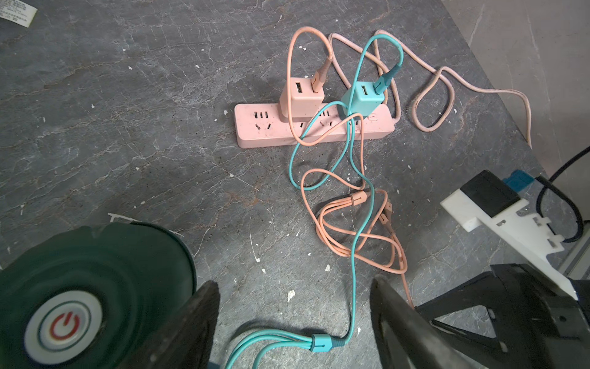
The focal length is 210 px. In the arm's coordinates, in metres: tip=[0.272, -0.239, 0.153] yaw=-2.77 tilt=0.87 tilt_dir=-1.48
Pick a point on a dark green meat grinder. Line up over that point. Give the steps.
Dark green meat grinder: at (112, 262)
Where the gripper would land: (253, 274)
Error right in the picture ≈ -0.084 m
Error up in the picture ≈ 0.012 m
Picture right, in the arm's axes = (cos(yaw), sin(yaw)) = (cos(-2.77), sin(-2.77)) = (-0.932, -0.363)
Picture up, in the arm's axes = (-sin(yaw), cos(yaw)) = (0.363, -0.932)
Move = error right × picture right + error up × picture up = -0.084 × (-0.932, -0.363) + 0.012 × (0.363, -0.932) = (0.083, 0.019) m
Goal = tip + move = (0.272, -0.239) + (0.083, 0.019) = (0.355, -0.220) m
Length of the move = √(0.083² + 0.019²) = 0.085 m
Lined up before the move (within 0.02 m)? 0.085 ≥ 0.02, so no
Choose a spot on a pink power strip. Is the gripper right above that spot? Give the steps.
Pink power strip: at (315, 130)
Where the gripper would land: (253, 274)
Error right in the picture ≈ 0.063 m
Error up in the picture ≈ 0.157 m
Picture right, in the arm's axes = (cos(yaw), sin(yaw)) = (cos(-2.77), sin(-2.77)) = (-0.932, -0.363)
Picture up, in the arm's axes = (-sin(yaw), cos(yaw)) = (0.363, -0.932)
Move = error right × picture right + error up × picture up = 0.063 × (-0.932, -0.363) + 0.157 × (0.363, -0.932) = (-0.002, -0.169) m
Goal = tip + move = (0.272, -0.239) + (-0.002, -0.169) = (0.270, -0.408) m
Length of the move = √((-0.002)² + (-0.169)²) = 0.169 m
Lined up (within 0.02 m)? 0.169 ≥ 0.02, so no
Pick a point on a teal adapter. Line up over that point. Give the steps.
Teal adapter: at (362, 98)
Where the gripper would land: (253, 274)
Error right in the picture ≈ 0.105 m
Error up in the picture ≈ 0.178 m
Picture right, in the arm's axes = (cos(yaw), sin(yaw)) = (cos(-2.77), sin(-2.77)) = (-0.932, -0.363)
Picture up, in the arm's axes = (-sin(yaw), cos(yaw)) = (0.363, -0.932)
Move = error right × picture right + error up × picture up = 0.105 × (-0.932, -0.363) + 0.178 × (0.363, -0.932) = (-0.033, -0.204) m
Goal = tip + move = (0.272, -0.239) + (-0.033, -0.204) = (0.239, -0.443) m
Length of the move = √((-0.033)² + (-0.204)²) = 0.207 m
Lined up before the move (within 0.02 m)? 0.207 ≥ 0.02, so no
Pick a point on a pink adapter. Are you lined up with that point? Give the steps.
Pink adapter: at (301, 96)
Where the gripper would land: (253, 274)
Error right in the picture ≈ 0.029 m
Error up in the picture ≈ 0.162 m
Picture right, in the arm's axes = (cos(yaw), sin(yaw)) = (cos(-2.77), sin(-2.77)) = (-0.932, -0.363)
Picture up, in the arm's axes = (-sin(yaw), cos(yaw)) = (0.363, -0.932)
Move = error right × picture right + error up × picture up = 0.029 × (-0.932, -0.363) + 0.162 × (0.363, -0.932) = (0.032, -0.162) m
Goal = tip + move = (0.272, -0.239) + (0.032, -0.162) = (0.304, -0.401) m
Length of the move = √(0.032² + (-0.162)²) = 0.165 m
Lined up (within 0.02 m)? 0.165 ≥ 0.02, so no
